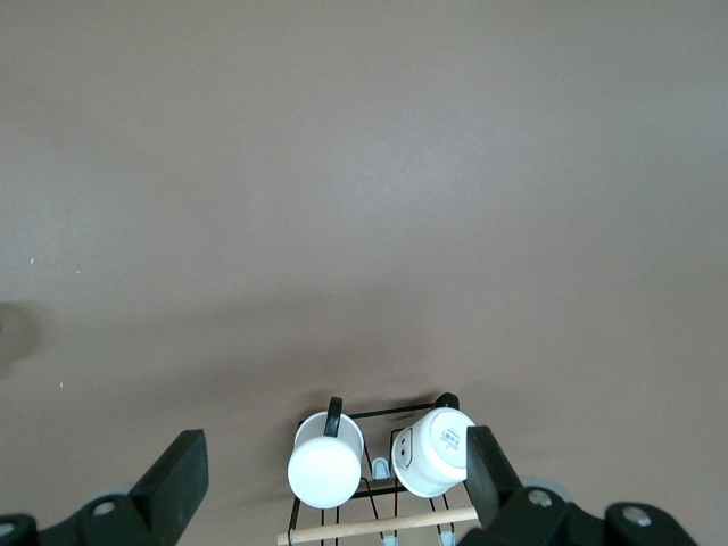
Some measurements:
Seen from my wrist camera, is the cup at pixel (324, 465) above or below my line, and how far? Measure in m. 0.206 down
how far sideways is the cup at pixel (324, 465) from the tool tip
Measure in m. 0.036 to the left
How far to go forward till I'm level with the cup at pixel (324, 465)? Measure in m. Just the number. 0.334
